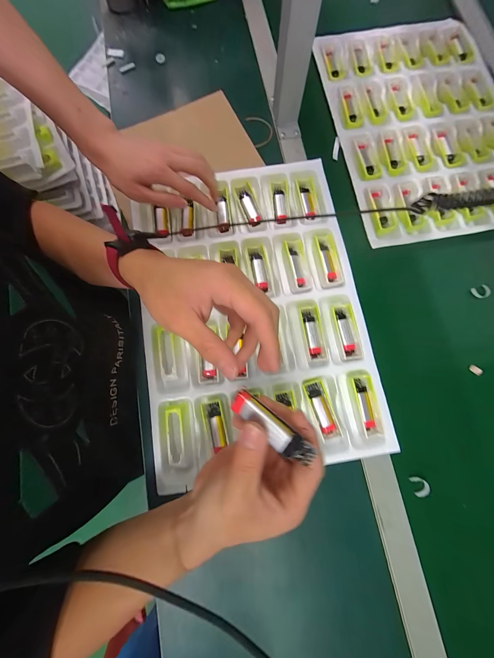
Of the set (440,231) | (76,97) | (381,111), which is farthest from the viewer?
(381,111)

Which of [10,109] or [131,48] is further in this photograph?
[131,48]

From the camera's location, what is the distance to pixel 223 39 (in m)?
0.504

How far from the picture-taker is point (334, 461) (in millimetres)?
319

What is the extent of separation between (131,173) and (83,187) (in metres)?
0.330

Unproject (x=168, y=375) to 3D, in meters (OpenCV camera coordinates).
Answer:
(-0.108, 0.065, 0.336)

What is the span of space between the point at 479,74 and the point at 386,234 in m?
0.393

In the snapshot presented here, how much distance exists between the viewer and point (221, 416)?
0.330 meters

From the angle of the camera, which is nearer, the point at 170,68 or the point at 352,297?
the point at 352,297

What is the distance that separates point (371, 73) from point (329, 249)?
1.223 ft

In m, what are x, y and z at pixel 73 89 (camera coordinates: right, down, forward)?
(-0.197, -0.272, 0.276)

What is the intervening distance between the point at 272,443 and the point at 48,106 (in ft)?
1.365

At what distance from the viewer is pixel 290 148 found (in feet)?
1.525

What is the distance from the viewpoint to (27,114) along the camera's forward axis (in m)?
0.438

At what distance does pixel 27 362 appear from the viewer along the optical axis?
19.4 cm

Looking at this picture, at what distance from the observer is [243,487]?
0.165 metres

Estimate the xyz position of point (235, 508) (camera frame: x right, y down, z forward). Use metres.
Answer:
(-0.008, 0.123, 0.167)

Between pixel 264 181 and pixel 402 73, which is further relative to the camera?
pixel 402 73

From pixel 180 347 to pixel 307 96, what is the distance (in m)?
0.572

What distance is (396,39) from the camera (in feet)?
1.560

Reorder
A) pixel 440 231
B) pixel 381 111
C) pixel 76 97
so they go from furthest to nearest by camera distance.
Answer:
pixel 381 111 → pixel 440 231 → pixel 76 97

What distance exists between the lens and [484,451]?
79.7 cm

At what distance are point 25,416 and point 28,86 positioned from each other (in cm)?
33.6
